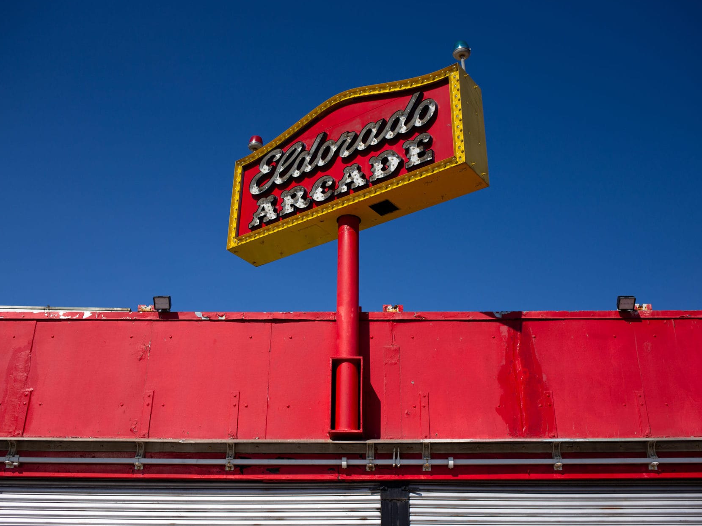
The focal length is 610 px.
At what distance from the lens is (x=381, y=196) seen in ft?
39.2

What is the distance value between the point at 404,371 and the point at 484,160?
170 inches

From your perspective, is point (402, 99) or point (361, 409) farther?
point (402, 99)

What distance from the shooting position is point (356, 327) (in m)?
11.4

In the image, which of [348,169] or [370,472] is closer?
[370,472]

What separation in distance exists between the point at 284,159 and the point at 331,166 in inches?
59.4

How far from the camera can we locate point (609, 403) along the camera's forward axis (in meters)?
11.0

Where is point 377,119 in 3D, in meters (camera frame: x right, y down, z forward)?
(0.56, -3.04, 12.95)

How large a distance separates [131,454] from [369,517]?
438cm

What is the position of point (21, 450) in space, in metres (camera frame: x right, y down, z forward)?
(-5.99, 3.40, 11.13)

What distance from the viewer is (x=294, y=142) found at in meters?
14.2

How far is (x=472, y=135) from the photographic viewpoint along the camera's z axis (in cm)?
1167

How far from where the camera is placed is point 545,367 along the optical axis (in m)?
11.3

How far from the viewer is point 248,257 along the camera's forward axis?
14.3 metres

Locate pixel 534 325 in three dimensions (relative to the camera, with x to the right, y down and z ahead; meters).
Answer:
(3.51, 1.20, 11.66)

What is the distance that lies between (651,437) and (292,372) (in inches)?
255

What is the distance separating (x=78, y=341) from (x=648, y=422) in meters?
10.9

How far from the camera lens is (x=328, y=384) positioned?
37.6ft

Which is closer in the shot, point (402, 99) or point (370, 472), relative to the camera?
point (370, 472)

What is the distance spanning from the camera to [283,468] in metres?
10.7

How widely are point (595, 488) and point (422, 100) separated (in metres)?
7.93
